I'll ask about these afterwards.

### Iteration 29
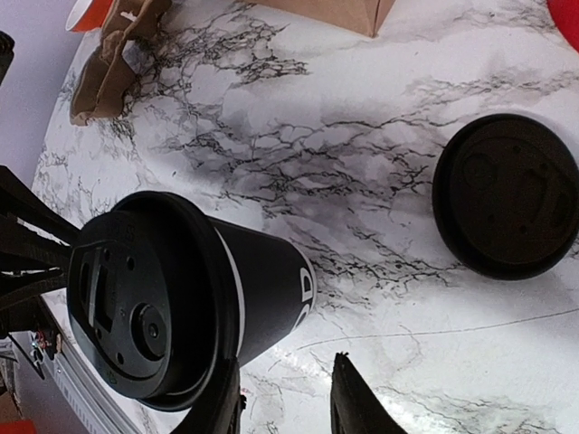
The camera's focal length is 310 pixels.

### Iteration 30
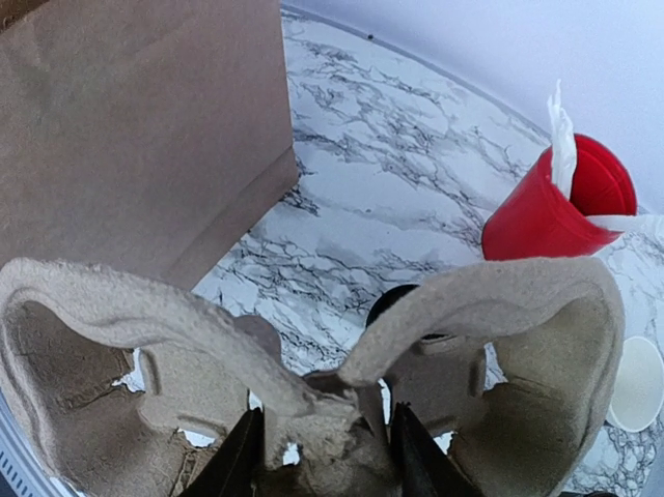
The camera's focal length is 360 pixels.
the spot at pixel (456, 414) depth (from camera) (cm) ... 9.6
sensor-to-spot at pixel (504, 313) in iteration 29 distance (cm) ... 13.6
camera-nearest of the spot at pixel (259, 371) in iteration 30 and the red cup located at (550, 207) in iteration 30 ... spot at pixel (259, 371) in iteration 30
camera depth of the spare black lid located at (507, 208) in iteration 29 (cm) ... 12.3
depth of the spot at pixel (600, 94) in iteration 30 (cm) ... 36.9
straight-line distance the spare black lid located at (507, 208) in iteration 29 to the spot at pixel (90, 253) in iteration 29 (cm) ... 18.8
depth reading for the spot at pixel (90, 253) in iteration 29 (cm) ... 11.1
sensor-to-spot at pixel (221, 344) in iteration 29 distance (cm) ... 8.9
